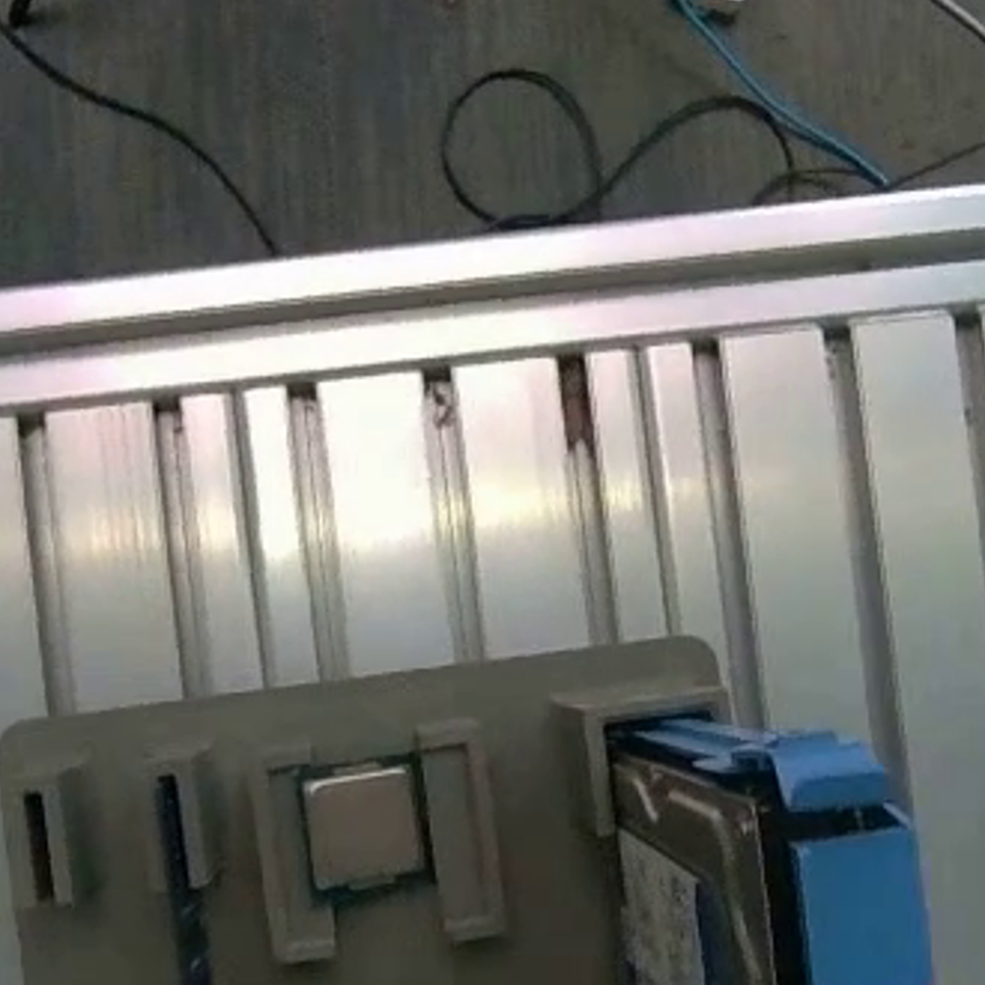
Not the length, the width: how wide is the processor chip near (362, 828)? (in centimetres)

3.1 cm

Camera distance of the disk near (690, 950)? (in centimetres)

24.1 cm

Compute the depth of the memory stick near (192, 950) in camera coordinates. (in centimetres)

31.9 cm

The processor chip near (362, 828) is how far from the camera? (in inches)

12.9 in

